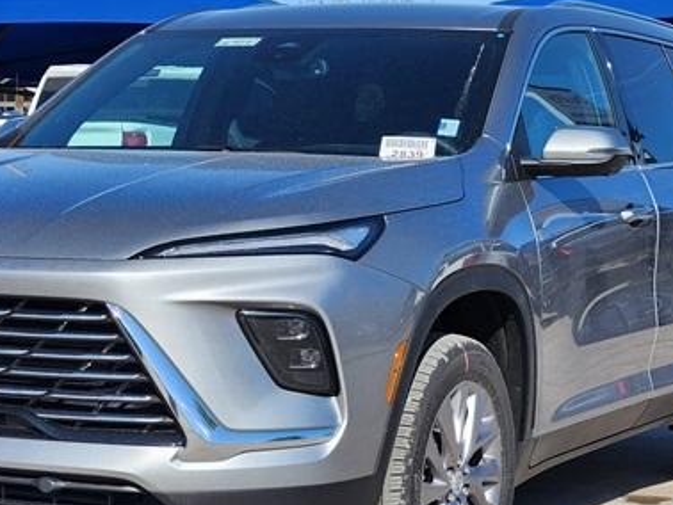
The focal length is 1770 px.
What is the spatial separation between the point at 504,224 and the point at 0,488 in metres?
1.67

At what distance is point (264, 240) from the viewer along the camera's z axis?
4.33 m

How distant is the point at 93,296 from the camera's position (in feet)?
13.7

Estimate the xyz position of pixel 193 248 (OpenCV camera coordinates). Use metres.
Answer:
(-0.35, -0.01, 4.28)

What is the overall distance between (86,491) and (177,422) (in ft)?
0.99

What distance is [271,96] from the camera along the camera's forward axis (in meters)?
5.68

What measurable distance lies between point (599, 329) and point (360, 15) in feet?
4.36

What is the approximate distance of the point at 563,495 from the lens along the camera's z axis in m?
7.03

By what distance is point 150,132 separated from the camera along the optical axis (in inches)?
225

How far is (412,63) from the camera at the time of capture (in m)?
5.65

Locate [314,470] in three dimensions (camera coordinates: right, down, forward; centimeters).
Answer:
(-5, 53, 430)

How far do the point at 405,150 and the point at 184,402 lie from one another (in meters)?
1.37

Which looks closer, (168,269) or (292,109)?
(168,269)

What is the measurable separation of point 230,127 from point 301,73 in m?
0.30

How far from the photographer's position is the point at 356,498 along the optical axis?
14.5 ft

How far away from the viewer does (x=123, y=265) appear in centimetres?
421

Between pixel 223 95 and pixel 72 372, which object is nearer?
pixel 72 372

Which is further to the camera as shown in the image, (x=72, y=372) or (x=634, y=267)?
(x=634, y=267)

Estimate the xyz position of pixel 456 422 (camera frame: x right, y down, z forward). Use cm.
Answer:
(33, 47, 489)

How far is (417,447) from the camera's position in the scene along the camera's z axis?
181 inches

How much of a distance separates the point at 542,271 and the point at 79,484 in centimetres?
170
